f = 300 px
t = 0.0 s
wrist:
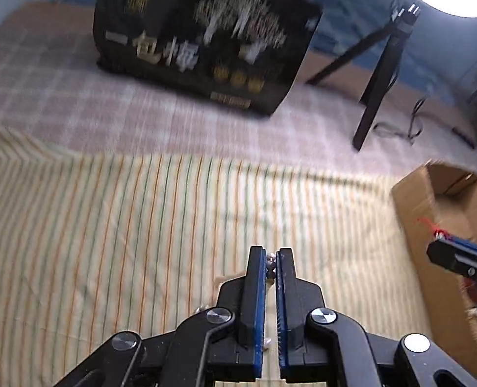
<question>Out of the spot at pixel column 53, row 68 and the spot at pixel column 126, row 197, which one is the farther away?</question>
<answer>The spot at pixel column 53, row 68, it's more distant.</answer>
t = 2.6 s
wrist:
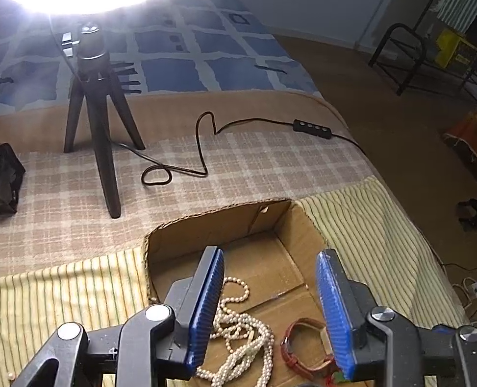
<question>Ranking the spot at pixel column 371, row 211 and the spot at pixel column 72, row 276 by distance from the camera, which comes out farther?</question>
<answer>The spot at pixel column 371, row 211, by depth.</answer>
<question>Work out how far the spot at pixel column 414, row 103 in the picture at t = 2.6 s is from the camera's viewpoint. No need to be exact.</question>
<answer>Its depth is about 158 cm.</answer>
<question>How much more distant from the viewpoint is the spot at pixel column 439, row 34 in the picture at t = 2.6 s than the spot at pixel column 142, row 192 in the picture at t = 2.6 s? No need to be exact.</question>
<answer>Approximately 118 cm.</answer>
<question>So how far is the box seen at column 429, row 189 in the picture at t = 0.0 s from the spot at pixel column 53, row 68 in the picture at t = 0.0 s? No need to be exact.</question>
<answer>About 46 cm.</answer>
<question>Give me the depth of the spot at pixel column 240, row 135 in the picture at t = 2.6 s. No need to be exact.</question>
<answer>Around 46 cm.</answer>
